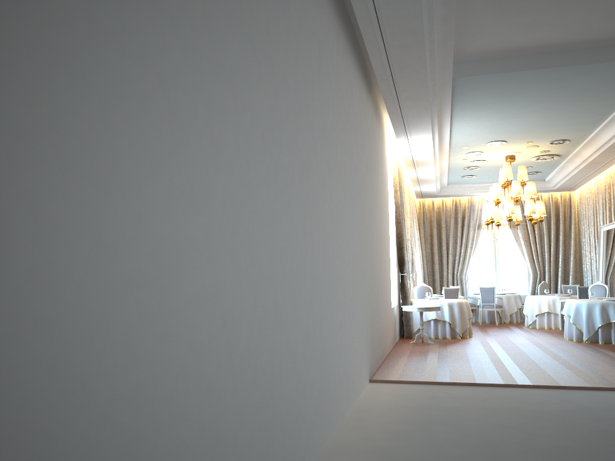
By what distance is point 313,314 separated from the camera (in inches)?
165

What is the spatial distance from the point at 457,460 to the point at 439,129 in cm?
752

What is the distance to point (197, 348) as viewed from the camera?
221 centimetres

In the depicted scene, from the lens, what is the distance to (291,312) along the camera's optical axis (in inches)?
142

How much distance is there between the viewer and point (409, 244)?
14215mm

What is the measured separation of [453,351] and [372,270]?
309cm

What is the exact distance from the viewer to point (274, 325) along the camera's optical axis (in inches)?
127

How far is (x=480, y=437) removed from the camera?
15.0 feet

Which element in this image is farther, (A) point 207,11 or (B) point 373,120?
(B) point 373,120

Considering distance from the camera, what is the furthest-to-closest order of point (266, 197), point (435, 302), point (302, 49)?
point (435, 302), point (302, 49), point (266, 197)

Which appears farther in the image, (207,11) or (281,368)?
(281,368)

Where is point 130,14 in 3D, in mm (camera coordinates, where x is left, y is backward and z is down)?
(602, -1811, -734)

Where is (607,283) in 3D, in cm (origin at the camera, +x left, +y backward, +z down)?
(-742, -1318, 131)

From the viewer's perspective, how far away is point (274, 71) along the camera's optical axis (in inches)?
134

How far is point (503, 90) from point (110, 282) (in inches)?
323

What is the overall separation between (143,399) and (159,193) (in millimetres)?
725

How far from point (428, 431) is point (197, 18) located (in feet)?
13.1

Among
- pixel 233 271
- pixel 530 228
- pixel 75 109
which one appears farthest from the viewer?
pixel 530 228

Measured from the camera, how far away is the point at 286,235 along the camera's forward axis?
3.53 m

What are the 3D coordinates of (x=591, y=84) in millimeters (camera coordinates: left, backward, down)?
(-4435, -8306, -2281)

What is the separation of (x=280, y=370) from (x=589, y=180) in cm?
1463

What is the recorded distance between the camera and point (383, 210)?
31.6ft

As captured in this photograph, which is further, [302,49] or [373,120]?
[373,120]
